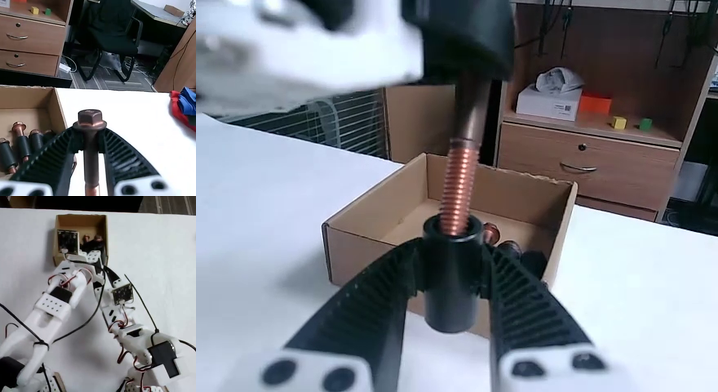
Prompt: What's the distance to the black sleeve seen at (453, 289) from the camera position?
[a] 7 centimetres
[b] 20 centimetres
[c] 12 centimetres
Response: [c]

Prompt: Judging from the image, how far is the black sleeve seen at (453, 289) from point (548, 189)?
[a] 49 centimetres
[b] 23 centimetres
[c] 103 centimetres
[d] 219 centimetres
Response: [b]

Prompt: closest to cam between point (267, 302) and point (547, 330)?
[a] point (547, 330)
[b] point (267, 302)
Response: [a]

